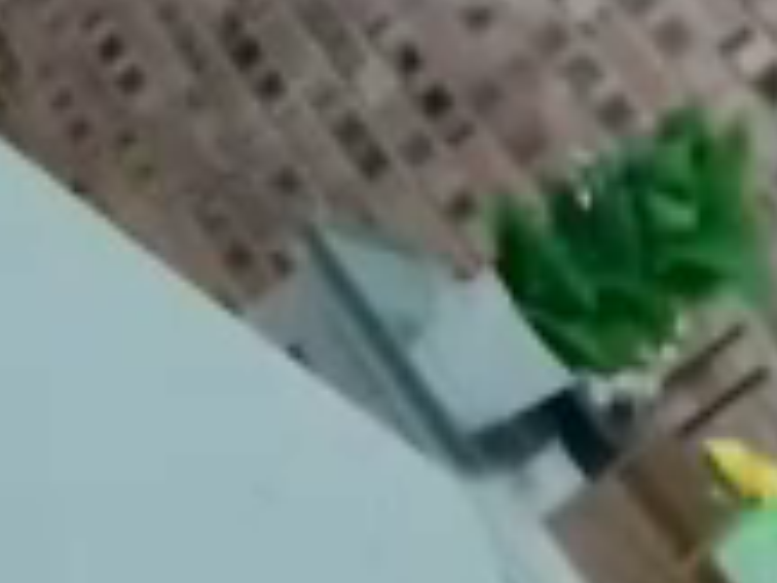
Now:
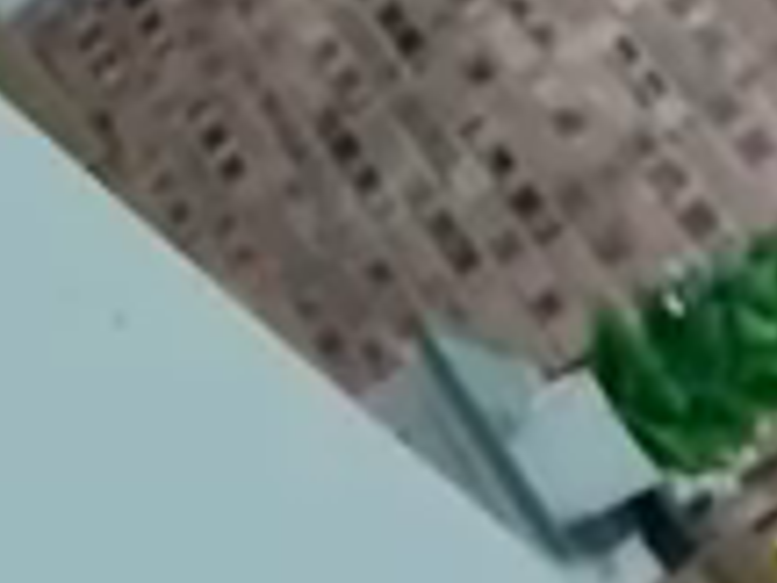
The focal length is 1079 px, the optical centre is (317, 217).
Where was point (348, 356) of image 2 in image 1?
[255, 270]
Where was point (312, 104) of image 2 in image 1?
[212, 9]
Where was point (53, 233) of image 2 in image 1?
out of view
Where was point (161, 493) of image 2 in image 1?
out of view
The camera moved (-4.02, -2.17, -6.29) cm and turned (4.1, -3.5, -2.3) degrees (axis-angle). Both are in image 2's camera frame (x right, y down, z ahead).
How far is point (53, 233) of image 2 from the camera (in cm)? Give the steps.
Same point in image 1: out of view, so can't triangulate
Depth by eye ≈ 45.6 cm
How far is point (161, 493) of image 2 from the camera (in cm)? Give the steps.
Same point in image 1: out of view, so can't triangulate
Depth by eye ≈ 39.2 cm
